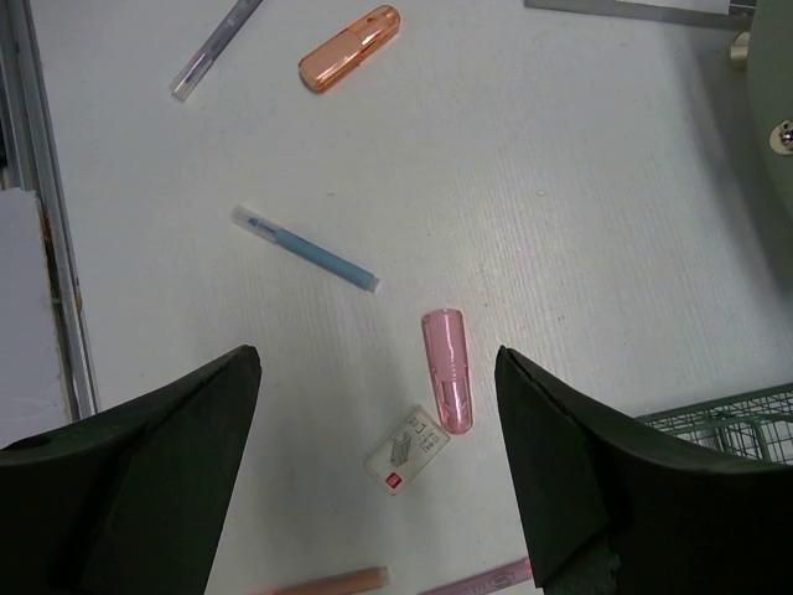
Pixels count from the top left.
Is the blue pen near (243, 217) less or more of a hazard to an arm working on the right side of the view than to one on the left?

less

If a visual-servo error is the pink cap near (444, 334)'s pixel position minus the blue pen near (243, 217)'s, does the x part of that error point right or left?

right

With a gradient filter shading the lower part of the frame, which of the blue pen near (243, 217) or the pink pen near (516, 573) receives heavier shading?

the pink pen

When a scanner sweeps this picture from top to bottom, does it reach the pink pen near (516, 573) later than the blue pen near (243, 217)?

yes

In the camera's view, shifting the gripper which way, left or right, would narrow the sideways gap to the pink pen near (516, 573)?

right

